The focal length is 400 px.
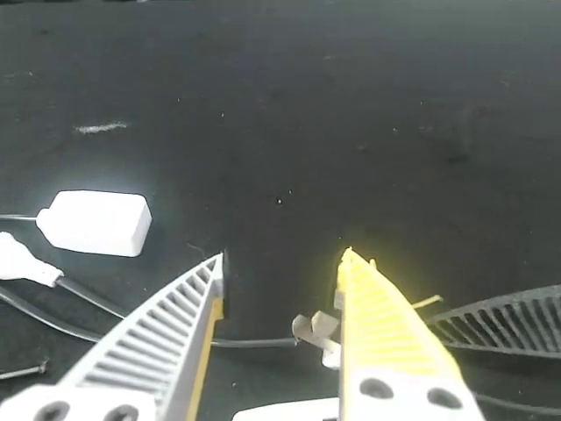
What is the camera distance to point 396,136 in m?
0.302

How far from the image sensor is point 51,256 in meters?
0.210

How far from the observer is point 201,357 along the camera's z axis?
0.305 ft

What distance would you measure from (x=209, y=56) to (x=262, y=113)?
0.081 m

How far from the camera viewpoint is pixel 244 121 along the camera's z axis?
0.294m

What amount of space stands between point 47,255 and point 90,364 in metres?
0.156

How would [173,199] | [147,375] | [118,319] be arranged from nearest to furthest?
[147,375], [118,319], [173,199]

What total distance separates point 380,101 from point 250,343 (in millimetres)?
225

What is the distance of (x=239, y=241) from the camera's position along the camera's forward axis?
23.0cm

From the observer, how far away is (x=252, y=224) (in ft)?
0.783

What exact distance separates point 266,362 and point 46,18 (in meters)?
0.342

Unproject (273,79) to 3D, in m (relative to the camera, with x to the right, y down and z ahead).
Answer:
(0.002, -0.104, 0.330)

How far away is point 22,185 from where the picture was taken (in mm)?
236

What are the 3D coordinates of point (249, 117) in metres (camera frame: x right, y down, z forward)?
(-0.016, -0.064, 0.297)

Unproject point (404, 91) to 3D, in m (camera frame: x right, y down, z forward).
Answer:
(0.113, -0.095, 0.338)

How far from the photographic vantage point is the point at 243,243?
0.754 feet

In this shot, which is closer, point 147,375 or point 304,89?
point 147,375

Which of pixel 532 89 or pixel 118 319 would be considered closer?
pixel 118 319

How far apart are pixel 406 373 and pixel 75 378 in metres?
0.062

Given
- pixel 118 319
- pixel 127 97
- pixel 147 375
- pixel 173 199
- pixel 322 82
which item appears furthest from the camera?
pixel 322 82

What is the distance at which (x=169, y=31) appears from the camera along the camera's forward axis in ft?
1.162

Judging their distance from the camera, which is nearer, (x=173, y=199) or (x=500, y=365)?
(x=500, y=365)

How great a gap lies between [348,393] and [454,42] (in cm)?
41.3
